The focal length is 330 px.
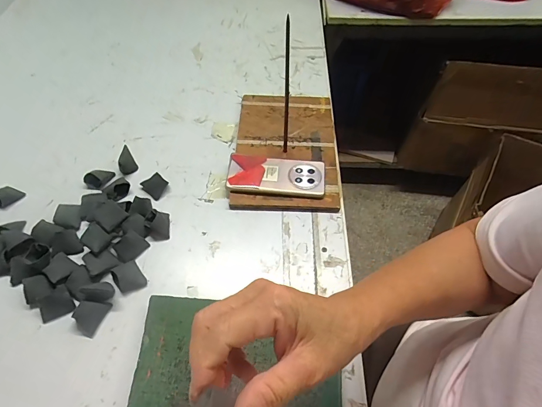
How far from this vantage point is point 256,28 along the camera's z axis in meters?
0.84

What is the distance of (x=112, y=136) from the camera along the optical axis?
2.105 feet

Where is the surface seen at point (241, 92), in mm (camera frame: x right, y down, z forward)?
(-64, -238, 718)

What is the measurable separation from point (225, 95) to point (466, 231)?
0.54 meters

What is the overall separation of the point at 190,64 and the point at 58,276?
0.54 metres

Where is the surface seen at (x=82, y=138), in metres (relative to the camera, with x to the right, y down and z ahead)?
(-0.365, -0.126, 0.640)

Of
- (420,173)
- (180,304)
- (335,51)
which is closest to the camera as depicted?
(180,304)

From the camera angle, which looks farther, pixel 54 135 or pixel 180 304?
pixel 54 135

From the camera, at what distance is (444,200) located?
1481mm

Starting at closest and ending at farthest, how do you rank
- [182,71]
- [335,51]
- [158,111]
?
[158,111] < [182,71] < [335,51]

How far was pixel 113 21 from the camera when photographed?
87.9cm

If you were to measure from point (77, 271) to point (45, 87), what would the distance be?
1.632ft

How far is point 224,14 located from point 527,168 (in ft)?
3.50

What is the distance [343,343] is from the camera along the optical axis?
207mm

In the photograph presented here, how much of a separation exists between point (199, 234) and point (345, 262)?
0.741 ft

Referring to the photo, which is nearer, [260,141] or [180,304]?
[180,304]

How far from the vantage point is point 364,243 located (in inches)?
53.78

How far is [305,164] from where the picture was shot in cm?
57.2

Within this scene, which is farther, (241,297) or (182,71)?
(182,71)

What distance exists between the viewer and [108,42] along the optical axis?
83.4 centimetres

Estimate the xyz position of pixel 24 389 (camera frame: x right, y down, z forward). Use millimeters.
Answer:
(-295, 222, 389)

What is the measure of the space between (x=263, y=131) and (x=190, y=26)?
0.45 metres

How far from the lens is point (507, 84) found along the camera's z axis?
1001 mm
